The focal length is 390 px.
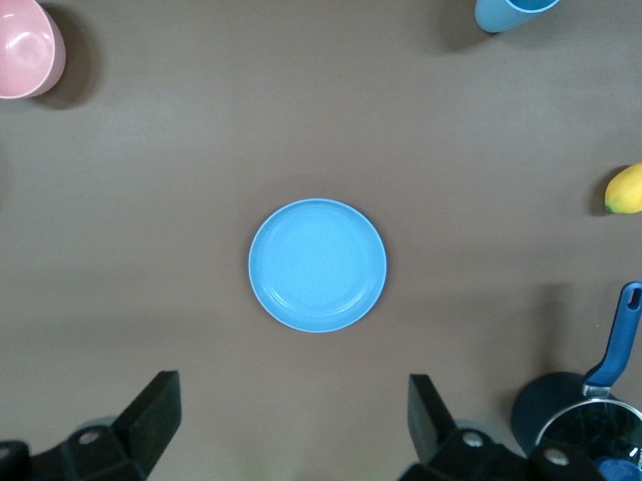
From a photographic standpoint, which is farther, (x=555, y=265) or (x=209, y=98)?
(x=555, y=265)

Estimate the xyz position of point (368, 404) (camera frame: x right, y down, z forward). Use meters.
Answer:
(0.073, 0.263, 0.627)

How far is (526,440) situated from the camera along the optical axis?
0.564 meters

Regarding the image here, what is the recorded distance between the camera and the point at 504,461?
0.101m

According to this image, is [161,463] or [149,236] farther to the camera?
[161,463]

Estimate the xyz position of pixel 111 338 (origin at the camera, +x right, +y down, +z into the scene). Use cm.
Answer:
(-33.7, 15.3, 61.3)

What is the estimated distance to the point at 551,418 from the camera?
20.18 inches

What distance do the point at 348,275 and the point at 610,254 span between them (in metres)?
0.393

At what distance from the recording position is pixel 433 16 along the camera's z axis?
518 mm

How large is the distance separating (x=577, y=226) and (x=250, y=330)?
516mm

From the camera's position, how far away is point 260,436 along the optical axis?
64.2cm

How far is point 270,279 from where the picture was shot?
579 millimetres

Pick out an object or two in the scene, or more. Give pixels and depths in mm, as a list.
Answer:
- blue plate (318, 265): 576 mm

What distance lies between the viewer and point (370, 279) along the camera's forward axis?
574 mm

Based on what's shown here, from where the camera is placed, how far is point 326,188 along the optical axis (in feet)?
1.849

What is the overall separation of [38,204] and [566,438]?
816 millimetres

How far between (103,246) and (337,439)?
0.483m

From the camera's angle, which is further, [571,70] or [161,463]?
[161,463]
